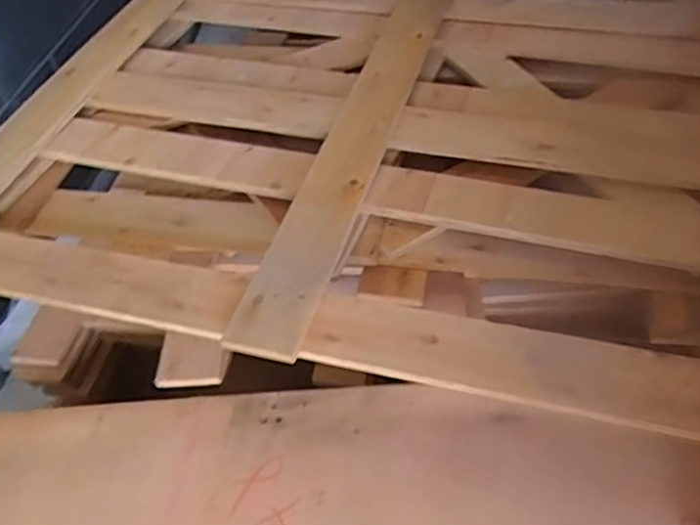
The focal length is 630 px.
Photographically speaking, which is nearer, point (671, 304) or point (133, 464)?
point (671, 304)

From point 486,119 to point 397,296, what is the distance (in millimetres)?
294

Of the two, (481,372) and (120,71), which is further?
(120,71)

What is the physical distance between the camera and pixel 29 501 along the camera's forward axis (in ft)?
2.717

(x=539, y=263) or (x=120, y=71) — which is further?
(x=120, y=71)

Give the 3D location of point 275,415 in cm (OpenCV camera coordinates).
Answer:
(-9.6, 20.0, 83.1)

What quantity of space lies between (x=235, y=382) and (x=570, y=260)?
1.635 feet

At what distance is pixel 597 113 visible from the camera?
0.883m

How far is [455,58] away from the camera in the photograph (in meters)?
1.039

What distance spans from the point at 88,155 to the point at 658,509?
84.5 centimetres

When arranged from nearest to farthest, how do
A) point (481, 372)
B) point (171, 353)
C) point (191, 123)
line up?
point (481, 372) < point (171, 353) < point (191, 123)

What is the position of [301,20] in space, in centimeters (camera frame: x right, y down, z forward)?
(-8.8, -45.1, 117.5)

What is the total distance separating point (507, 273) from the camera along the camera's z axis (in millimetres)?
769

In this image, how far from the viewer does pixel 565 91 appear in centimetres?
99.7

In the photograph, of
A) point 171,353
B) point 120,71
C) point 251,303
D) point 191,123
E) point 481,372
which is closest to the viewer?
point 481,372

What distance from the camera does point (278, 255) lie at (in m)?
0.716

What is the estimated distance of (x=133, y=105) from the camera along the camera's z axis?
99.7 cm

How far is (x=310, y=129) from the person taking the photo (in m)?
0.889

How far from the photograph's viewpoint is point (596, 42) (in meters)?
1.004

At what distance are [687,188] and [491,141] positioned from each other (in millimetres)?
252

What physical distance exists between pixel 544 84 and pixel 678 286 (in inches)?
16.95

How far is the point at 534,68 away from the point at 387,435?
630mm

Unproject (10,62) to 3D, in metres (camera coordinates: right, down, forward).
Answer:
(-1.163, -0.691, 2.237)
